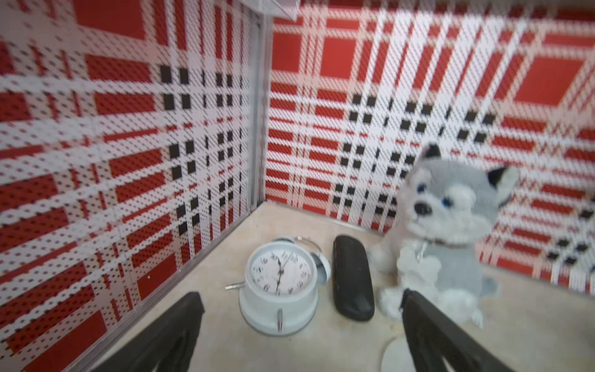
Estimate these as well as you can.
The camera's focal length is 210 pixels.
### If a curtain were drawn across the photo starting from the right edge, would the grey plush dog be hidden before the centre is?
Yes

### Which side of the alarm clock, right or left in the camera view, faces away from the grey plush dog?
Left

